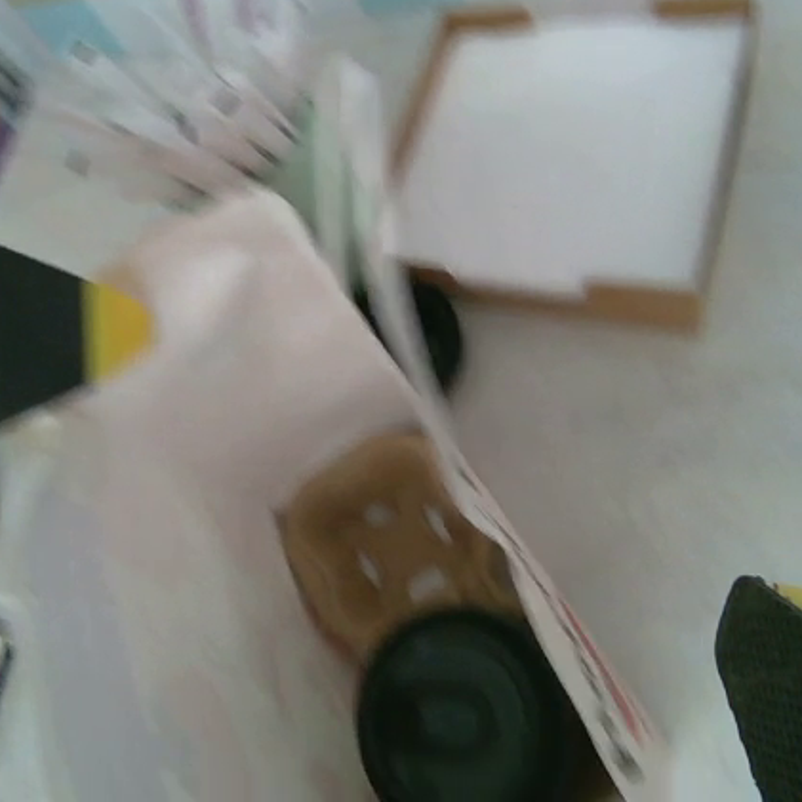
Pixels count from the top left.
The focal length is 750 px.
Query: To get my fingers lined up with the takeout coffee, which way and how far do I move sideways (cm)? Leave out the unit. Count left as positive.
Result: -4.1
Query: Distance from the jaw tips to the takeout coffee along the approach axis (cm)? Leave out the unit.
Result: 12.0
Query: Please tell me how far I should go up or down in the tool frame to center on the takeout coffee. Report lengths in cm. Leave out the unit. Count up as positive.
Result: -17.8
